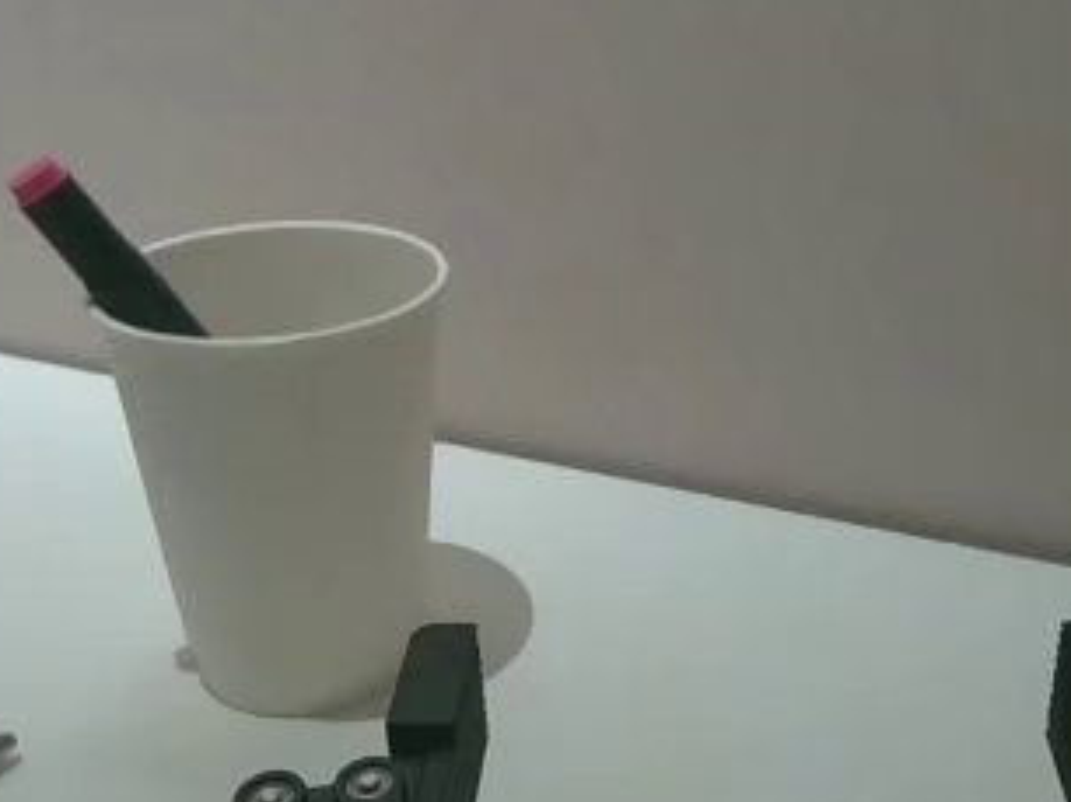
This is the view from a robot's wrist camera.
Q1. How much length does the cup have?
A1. close to 132 millimetres

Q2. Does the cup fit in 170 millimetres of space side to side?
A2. Yep.

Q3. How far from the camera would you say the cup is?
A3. 316 millimetres or so.

